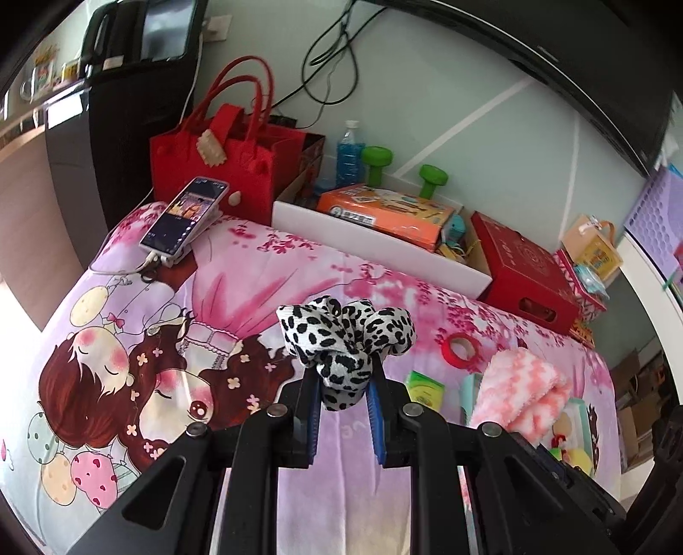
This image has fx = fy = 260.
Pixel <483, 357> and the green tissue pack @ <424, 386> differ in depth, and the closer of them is the green tissue pack @ <424, 386>.
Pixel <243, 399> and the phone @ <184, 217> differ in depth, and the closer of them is pixel <243, 399>.
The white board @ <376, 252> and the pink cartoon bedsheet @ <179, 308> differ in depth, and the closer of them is the pink cartoon bedsheet.
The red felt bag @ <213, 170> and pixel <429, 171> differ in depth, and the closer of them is the red felt bag @ <213, 170>.
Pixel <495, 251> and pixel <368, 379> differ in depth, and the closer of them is pixel <368, 379>.
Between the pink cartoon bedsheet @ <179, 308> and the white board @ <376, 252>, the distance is 31.0 centimetres.
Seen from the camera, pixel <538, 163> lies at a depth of 48.9 centimetres.
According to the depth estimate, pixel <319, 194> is 58.3 centimetres from the camera.
